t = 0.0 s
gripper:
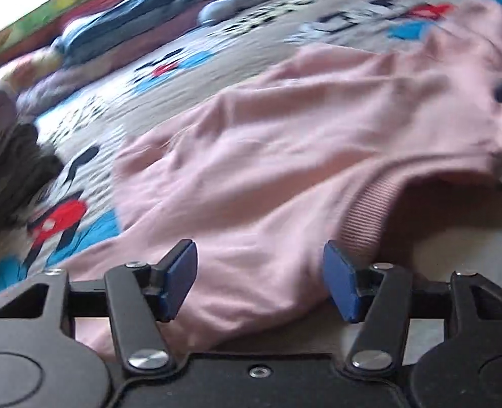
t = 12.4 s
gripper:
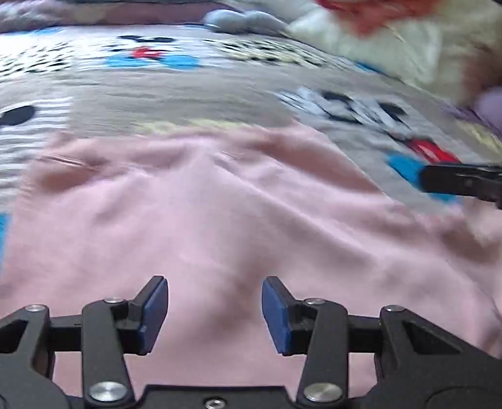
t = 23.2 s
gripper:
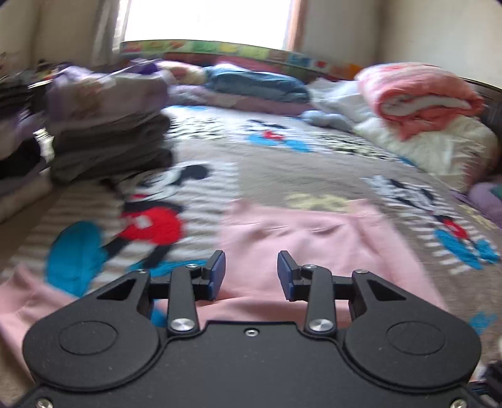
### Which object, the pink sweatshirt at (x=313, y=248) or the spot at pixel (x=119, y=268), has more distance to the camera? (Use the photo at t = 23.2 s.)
The pink sweatshirt at (x=313, y=248)

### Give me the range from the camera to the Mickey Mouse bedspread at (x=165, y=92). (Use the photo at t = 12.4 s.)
50.1 cm

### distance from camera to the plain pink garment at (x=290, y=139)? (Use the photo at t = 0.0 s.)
29.7 cm

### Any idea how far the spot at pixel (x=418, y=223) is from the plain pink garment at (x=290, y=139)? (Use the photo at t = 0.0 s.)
13.3 cm

